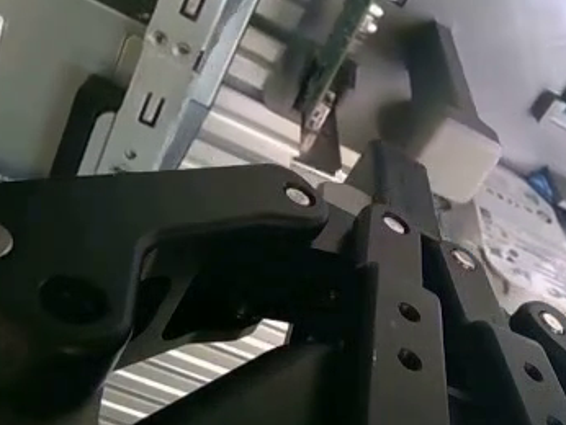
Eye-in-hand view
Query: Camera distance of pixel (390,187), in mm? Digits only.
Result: 139
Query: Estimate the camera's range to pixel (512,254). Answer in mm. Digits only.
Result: 294
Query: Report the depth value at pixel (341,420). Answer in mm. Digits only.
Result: 73
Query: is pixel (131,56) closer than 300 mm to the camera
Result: yes
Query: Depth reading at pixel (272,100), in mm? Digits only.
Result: 379
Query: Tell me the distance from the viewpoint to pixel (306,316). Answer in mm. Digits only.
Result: 111
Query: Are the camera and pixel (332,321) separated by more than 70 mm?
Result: yes
